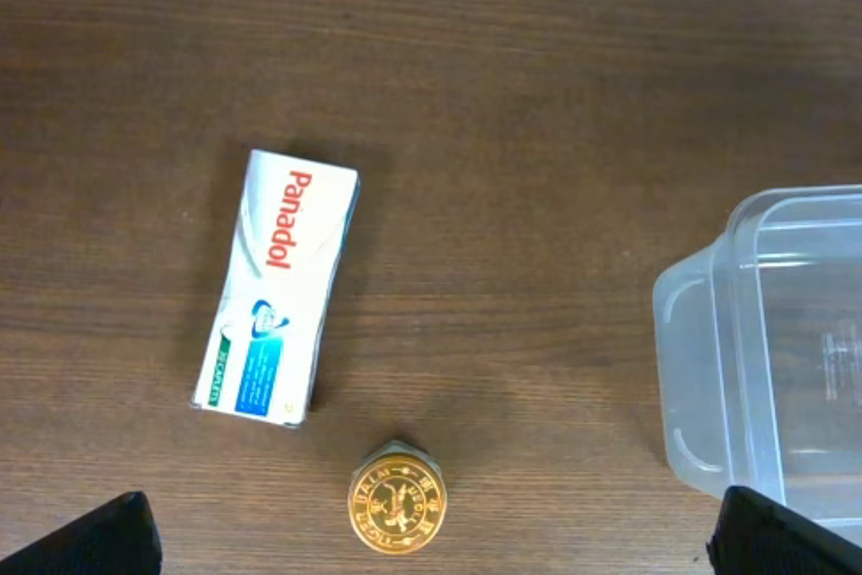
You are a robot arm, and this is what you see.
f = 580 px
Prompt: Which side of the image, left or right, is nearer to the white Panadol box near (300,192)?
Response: left

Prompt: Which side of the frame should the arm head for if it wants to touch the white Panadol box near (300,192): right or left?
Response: left

